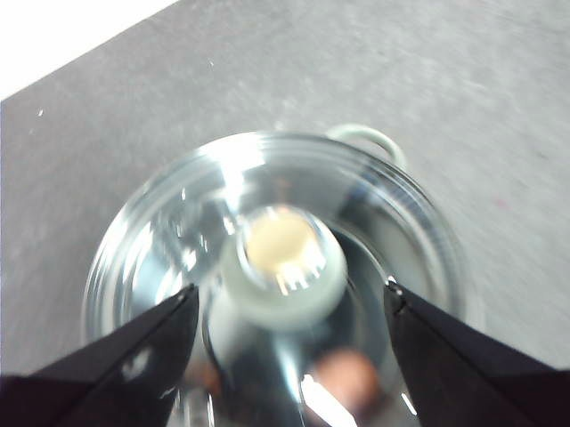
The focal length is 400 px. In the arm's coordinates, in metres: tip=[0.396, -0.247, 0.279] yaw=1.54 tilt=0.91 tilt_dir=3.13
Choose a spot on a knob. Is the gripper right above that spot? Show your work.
Knob: pixel (283, 261)
Spot straight below the gripper: (299, 392)
Error right in the picture ≈ -0.006 m
Error up in the picture ≈ 0.041 m
Picture right, in the arm's axes = (cos(yaw), sin(yaw)) = (cos(1.54), sin(1.54)) = (0.031, 1.000)
Picture up, in the arm's axes = (-sin(yaw), cos(yaw)) = (-1.000, 0.031)
Move = error right · picture right + error up · picture up = -0.006 · (0.031, 1.000) + 0.041 · (-1.000, 0.031) = (-0.041, -0.005) m
Target = tip + move = (0.396, -0.247) + (-0.041, -0.005) = (0.355, -0.252) m
Distance to move = √((-0.041)² + (-0.005)²) = 0.041 m
Lined up (within 0.02 m)? 0.041 ≥ 0.02, so no
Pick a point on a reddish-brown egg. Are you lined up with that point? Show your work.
Reddish-brown egg: pixel (343, 368)
Spot straight below the gripper: (299, 392)
Error right in the picture ≈ 0.033 m
Error up in the picture ≈ 0.014 m
Picture right, in the arm's axes = (cos(yaw), sin(yaw)) = (cos(1.54), sin(1.54)) = (0.031, 1.000)
Picture up, in the arm's axes = (-sin(yaw), cos(yaw)) = (-1.000, 0.031)
Move = error right · picture right + error up · picture up = 0.033 · (0.031, 1.000) + 0.014 · (-1.000, 0.031) = (-0.013, 0.033) m
Target = tip + move = (0.396, -0.247) + (-0.013, 0.033) = (0.383, -0.214) m
Distance to move = √((-0.013)² + 0.033²) = 0.035 m
Lined up (within 0.02 m)? 0.035 ≥ 0.02, so no
